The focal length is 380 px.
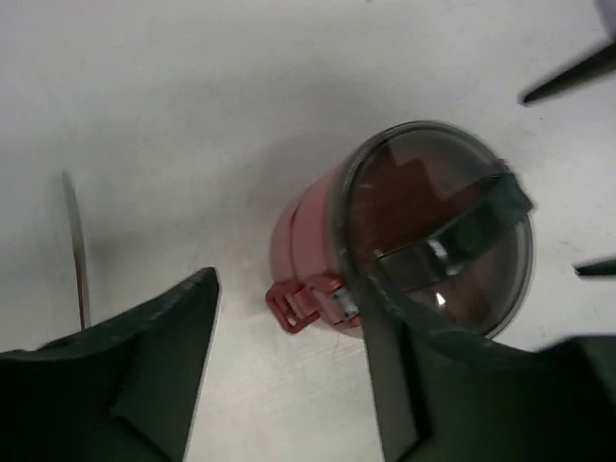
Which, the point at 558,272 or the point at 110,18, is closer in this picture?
the point at 110,18

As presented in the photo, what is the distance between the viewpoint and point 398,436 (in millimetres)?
86

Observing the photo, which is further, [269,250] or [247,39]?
[247,39]

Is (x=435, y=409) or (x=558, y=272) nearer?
(x=435, y=409)

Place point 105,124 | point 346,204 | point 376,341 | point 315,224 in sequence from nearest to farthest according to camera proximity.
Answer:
1. point 376,341
2. point 346,204
3. point 315,224
4. point 105,124

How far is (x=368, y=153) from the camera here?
0.728 feet

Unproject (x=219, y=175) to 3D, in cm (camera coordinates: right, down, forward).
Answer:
(-7.4, -5.4, 34.4)

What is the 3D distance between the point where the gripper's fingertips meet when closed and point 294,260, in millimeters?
117

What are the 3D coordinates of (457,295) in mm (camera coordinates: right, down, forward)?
(92, 36, 222)

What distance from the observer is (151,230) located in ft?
1.047

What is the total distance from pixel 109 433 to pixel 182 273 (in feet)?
0.854

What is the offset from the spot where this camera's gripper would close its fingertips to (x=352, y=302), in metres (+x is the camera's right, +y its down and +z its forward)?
(0.034, 0.021, 0.058)

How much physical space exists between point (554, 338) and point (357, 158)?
0.379 m

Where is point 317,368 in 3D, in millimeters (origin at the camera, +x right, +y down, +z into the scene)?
(15, 122, 346)

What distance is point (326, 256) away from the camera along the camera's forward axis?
217mm

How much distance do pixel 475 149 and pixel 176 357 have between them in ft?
0.747

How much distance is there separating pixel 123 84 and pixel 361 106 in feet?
0.762

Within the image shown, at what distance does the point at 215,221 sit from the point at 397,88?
254mm

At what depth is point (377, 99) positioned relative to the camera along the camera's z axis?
410mm

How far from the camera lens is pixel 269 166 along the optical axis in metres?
0.360

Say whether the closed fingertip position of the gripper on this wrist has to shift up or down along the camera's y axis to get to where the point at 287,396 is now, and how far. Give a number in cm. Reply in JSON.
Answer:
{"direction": "down", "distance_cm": 12.6}

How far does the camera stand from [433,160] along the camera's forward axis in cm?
23.5

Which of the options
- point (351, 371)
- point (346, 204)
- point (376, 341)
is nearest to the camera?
point (376, 341)

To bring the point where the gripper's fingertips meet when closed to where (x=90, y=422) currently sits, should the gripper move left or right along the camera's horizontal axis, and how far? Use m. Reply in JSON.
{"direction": "left", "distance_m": 0.030}

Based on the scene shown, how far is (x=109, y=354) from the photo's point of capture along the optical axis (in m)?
0.068

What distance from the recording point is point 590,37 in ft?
1.771

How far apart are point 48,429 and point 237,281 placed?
11.02 inches
